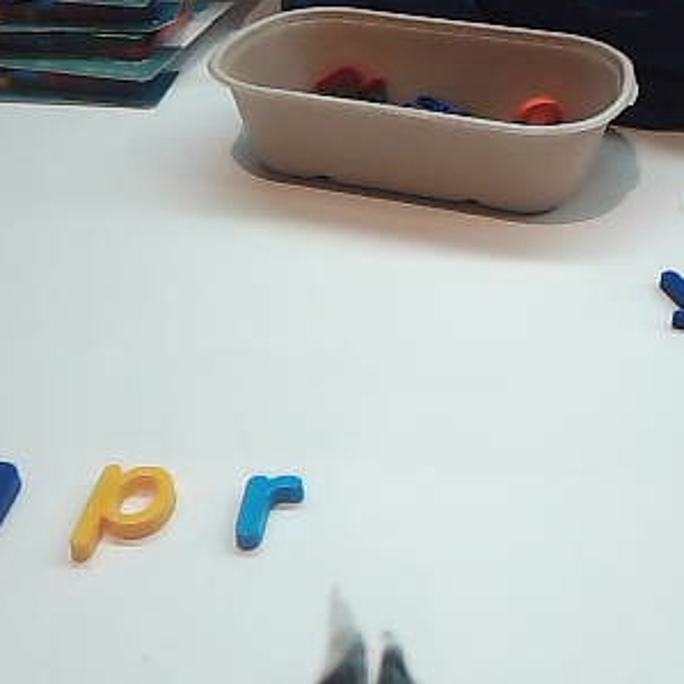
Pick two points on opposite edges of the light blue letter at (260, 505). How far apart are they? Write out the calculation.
True size ≈ 2.3 cm
Edge pixels: (235, 534), (288, 474)
Size in pixels = √((288 - 235)² + (534 - 474)²) = 80 px
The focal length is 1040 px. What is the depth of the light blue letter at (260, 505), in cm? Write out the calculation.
Distance = focal length × true size / size in pixels = 1040 × 2.3 / 80 = 29.9 cm
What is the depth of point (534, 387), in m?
0.351
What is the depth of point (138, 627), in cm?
26.5
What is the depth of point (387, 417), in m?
0.337
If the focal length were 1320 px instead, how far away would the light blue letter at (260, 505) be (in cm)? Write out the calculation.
Distance = focal length × true size / size in pixels = 1320 × 2.3 / 80 = 37.9 cm
